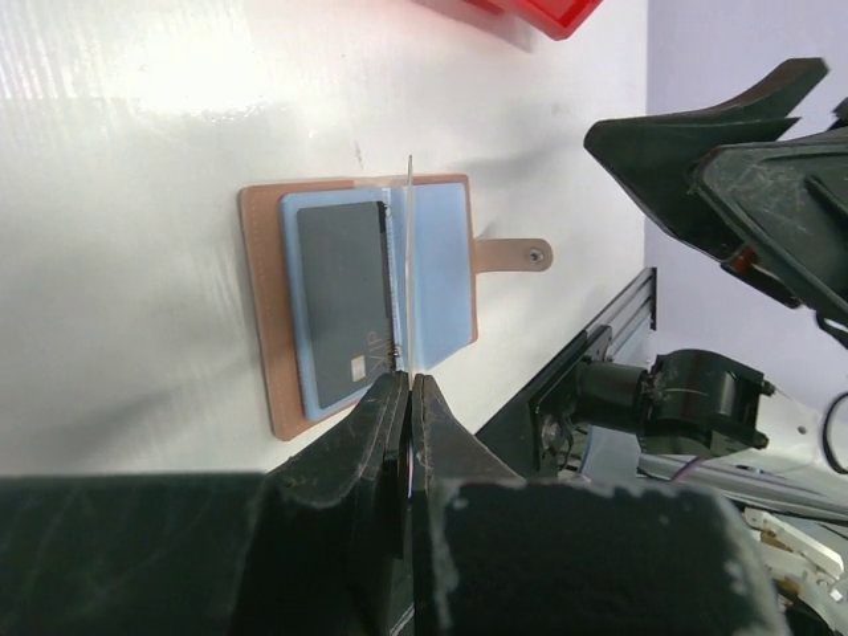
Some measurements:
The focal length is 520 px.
* **camera range to the card holder:** 219 mm
* **longest extent of the pocketed dark card:** 86 mm
